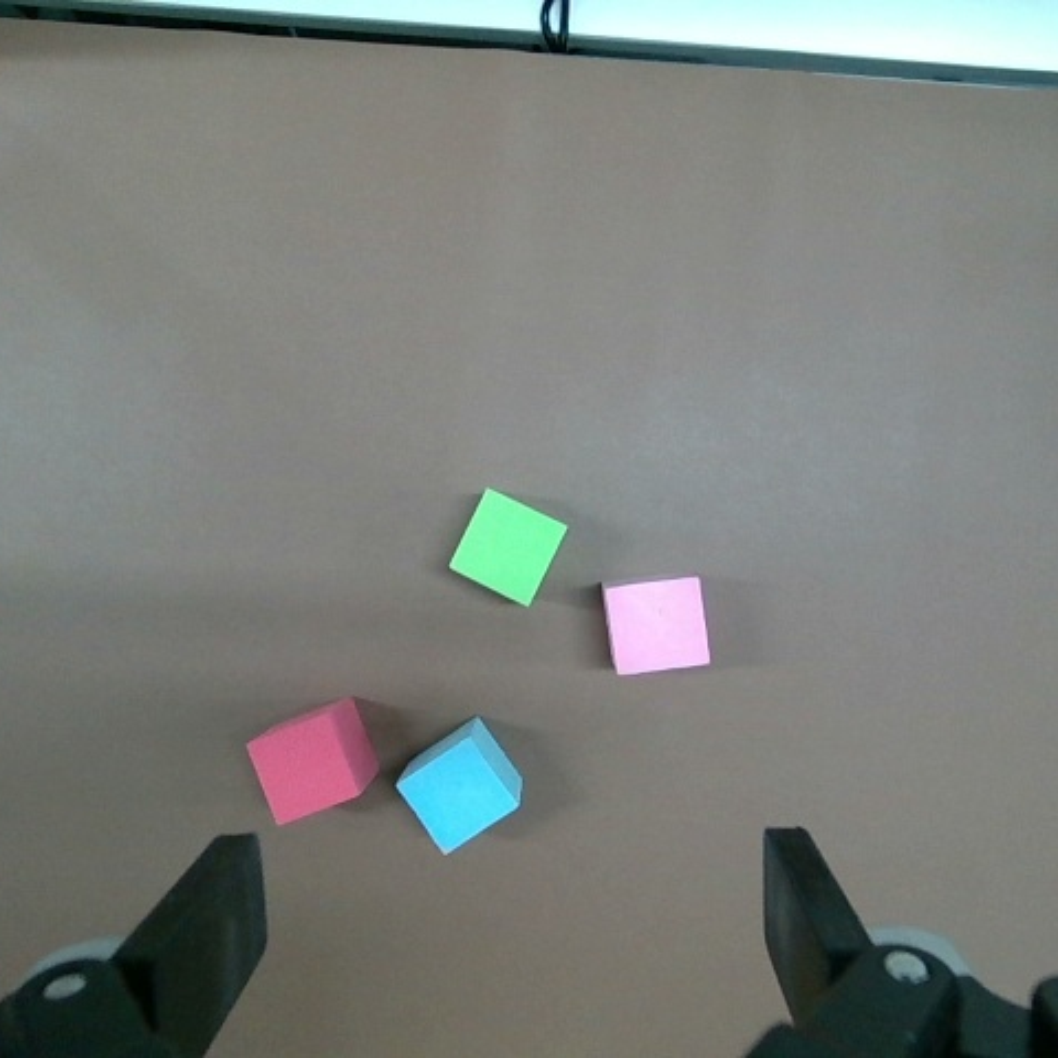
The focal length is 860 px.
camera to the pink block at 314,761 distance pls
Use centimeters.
about 56.6 centimeters
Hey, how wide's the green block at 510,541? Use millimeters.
about 60 millimeters
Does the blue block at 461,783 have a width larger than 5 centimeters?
yes
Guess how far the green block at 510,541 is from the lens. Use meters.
about 0.564 meters
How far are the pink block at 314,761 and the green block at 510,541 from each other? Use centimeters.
about 19.7 centimeters
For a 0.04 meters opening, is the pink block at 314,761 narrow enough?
no
